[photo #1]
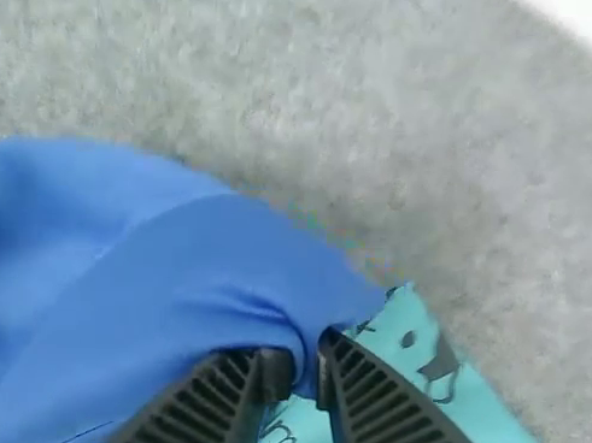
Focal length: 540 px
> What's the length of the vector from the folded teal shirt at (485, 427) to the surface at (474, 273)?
8.9 cm
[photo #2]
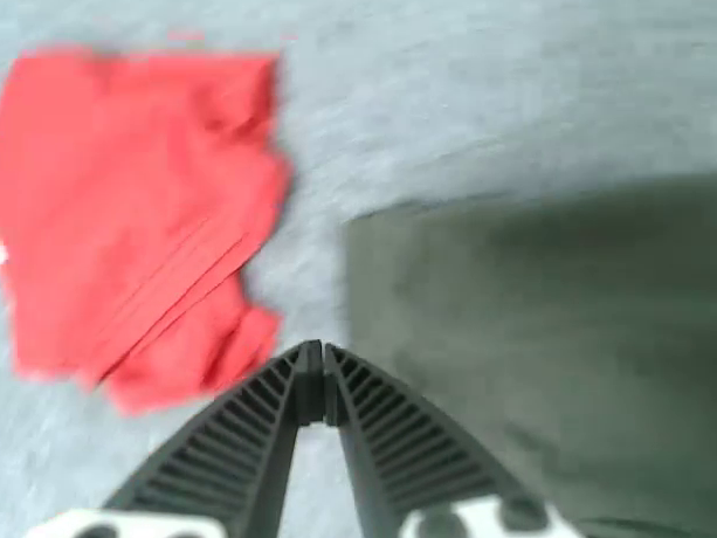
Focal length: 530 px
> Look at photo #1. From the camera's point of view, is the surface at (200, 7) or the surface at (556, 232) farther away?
The surface at (556, 232)
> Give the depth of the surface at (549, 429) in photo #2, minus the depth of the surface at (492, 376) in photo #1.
-8.7 cm
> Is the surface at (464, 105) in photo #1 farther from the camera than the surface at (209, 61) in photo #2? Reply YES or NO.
YES
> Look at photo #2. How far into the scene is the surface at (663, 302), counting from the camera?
22.1 cm
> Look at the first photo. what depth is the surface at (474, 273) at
32.2 cm
